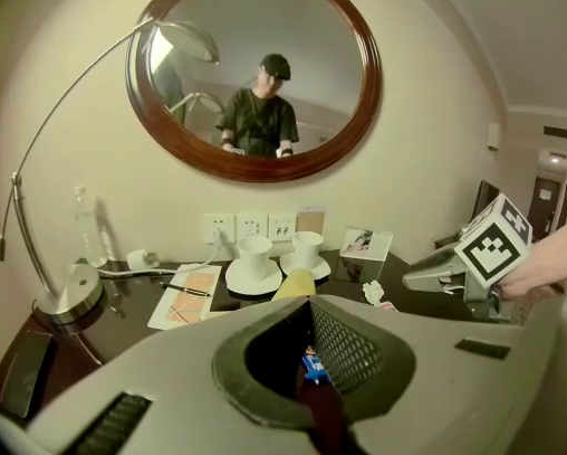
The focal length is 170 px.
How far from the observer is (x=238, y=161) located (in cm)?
41.2

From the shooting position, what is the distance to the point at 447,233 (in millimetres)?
932

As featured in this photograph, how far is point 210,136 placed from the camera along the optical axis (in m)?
0.377

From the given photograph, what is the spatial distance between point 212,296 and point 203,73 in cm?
54.1

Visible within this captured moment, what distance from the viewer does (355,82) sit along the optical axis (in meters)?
0.412

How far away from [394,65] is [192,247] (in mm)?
1016

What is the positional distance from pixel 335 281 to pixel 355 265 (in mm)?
121

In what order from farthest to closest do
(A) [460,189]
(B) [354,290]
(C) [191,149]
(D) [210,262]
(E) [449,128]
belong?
(A) [460,189]
(E) [449,128]
(D) [210,262]
(B) [354,290]
(C) [191,149]

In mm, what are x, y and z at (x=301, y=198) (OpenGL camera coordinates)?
(57, 92, -523)

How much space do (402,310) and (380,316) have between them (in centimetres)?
39.6

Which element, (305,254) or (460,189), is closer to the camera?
(305,254)

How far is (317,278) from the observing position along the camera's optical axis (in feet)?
1.458

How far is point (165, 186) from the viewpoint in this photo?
40.0 centimetres

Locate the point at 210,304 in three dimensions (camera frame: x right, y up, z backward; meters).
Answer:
(-0.160, -0.167, -0.345)

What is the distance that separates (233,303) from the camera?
36.0 centimetres

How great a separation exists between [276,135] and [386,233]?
0.478m

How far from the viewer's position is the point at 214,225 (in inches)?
18.58

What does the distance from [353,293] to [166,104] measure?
0.670 metres

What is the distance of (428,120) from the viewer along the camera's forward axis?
0.548 meters

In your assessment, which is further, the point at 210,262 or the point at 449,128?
the point at 449,128

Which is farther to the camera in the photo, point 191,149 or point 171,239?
point 171,239

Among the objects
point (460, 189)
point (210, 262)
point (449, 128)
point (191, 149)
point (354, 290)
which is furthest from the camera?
point (460, 189)

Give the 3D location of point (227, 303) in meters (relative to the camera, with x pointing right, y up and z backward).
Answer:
(-0.126, -0.167, -0.357)
